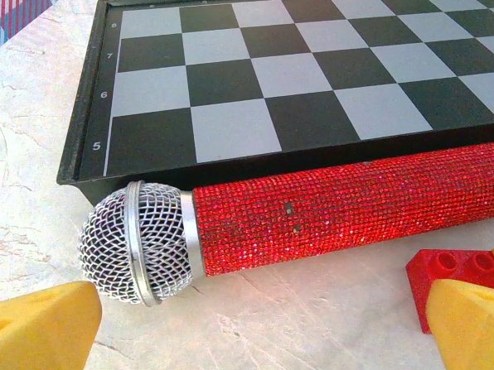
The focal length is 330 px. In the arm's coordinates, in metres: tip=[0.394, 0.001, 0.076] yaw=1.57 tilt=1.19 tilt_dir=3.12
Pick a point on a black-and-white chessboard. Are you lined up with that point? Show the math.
Black-and-white chessboard: at (290, 69)
Going straight down, the gripper lands at: (256, 351)
Gap right in the image ≈ 0.019 m
Gap up in the image ≈ 0.142 m
Image right, in the arm's axes = (cos(yaw), sin(yaw)) = (cos(1.57), sin(1.57)) = (0.001, 1.000)
Image up, in the arm's axes = (-sin(yaw), cos(yaw)) = (-1.000, 0.001)
Move = gap right × image right + gap up × image up = 0.019 × (0.001, 1.000) + 0.142 × (-1.000, 0.001) = (-0.142, 0.019) m
Goal = tip + move = (0.394, 0.001) + (-0.142, 0.019) = (0.252, 0.020) m
Length of the move = √((-0.142)² + 0.019²) = 0.143 m
Lined up (within 0.02 m)? 0.143 ≥ 0.02, so no
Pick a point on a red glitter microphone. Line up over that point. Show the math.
Red glitter microphone: at (348, 204)
Going straight down, the gripper lands at: (256, 351)
Gap right in the image ≈ 0.037 m
Gap up in the image ≈ 0.046 m
Image right, in the arm's axes = (cos(yaw), sin(yaw)) = (cos(1.57), sin(1.57)) = (0.001, 1.000)
Image up, in the arm's axes = (-sin(yaw), cos(yaw)) = (-1.000, 0.001)
Move = gap right × image right + gap up × image up = 0.037 × (0.001, 1.000) + 0.046 × (-1.000, 0.001) = (-0.046, 0.037) m
Goal = tip + move = (0.394, 0.001) + (-0.046, 0.037) = (0.348, 0.038) m
Length of the move = √((-0.046)² + 0.037²) = 0.059 m
Lined up already (within 0.02 m)? 0.059 ≥ 0.02, so no
